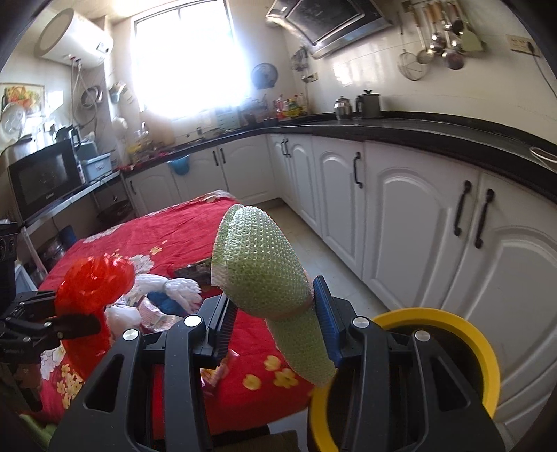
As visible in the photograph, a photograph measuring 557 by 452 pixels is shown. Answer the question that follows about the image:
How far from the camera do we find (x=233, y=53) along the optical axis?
166.8cm

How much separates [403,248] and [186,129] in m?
2.183

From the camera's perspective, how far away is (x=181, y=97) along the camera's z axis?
68.74 inches

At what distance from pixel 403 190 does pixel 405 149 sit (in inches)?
4.39

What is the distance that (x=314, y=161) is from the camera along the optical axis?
1007mm

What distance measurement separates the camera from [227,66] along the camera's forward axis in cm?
173.0

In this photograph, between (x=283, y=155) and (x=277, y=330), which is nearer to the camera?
(x=277, y=330)

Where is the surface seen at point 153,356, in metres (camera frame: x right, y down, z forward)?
(-0.047, 0.049, 0.061)

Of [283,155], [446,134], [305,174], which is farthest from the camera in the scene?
[283,155]

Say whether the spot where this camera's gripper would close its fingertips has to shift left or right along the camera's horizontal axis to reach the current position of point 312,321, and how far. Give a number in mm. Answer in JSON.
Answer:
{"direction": "right", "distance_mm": 20}

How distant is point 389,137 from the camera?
463 mm

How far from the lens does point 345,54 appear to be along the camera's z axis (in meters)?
1.076

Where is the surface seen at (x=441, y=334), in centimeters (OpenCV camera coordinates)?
(25.8, 16.6, 22.8)

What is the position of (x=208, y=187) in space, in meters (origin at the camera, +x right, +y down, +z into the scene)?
(-0.570, -0.344, 1.686)

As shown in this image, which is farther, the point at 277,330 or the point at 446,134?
the point at 446,134

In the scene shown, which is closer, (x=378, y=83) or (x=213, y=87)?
(x=378, y=83)

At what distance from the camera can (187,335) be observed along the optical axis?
0.066 m

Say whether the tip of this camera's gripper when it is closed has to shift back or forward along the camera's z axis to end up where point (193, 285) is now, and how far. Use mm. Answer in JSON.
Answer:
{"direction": "forward", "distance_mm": 127}

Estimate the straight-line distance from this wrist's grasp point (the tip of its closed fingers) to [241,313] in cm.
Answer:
16.1

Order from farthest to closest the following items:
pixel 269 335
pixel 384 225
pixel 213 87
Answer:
pixel 213 87
pixel 384 225
pixel 269 335

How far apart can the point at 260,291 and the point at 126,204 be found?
174.1 cm

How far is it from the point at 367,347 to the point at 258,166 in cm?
179.1

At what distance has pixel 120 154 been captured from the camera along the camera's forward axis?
153.1cm

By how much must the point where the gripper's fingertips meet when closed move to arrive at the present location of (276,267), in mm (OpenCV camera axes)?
(-1, -19, -32)

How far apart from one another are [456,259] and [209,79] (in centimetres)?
241.6

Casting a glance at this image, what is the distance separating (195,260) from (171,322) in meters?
0.187

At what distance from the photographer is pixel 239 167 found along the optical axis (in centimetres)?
171.2
